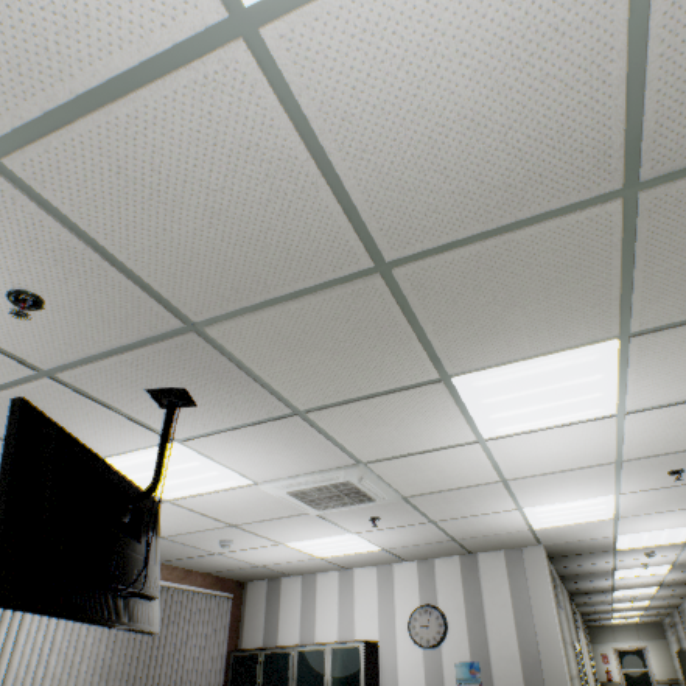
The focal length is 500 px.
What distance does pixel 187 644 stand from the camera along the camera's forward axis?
676 centimetres

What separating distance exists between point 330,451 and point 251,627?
572 centimetres

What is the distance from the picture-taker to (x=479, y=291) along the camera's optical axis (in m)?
2.31

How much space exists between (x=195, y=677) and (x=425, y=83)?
7.78 m

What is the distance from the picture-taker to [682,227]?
1973 millimetres

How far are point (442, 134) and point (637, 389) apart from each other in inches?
89.1

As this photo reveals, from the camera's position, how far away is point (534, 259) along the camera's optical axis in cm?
213

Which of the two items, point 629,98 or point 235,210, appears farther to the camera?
point 235,210

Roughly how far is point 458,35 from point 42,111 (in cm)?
126

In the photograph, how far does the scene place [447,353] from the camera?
2.72m

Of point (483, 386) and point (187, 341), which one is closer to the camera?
point (187, 341)

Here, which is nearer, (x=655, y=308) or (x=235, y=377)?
(x=655, y=308)

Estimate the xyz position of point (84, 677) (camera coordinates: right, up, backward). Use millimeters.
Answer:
(-2827, -3699, -5383)

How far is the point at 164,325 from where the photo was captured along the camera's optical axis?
8.38 feet

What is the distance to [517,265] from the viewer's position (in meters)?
2.17

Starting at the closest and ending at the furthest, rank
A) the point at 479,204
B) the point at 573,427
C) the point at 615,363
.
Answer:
1. the point at 479,204
2. the point at 615,363
3. the point at 573,427

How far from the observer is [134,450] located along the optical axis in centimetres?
380

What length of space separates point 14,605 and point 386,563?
6.24m

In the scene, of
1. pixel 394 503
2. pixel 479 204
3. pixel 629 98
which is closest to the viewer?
pixel 629 98

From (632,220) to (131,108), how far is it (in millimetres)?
1835

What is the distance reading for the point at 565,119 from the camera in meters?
1.64

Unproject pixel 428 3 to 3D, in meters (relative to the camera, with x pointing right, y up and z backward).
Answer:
(0.24, 0.88, -1.42)

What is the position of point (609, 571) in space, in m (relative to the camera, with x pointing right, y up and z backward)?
(4.97, -4.27, -8.41)
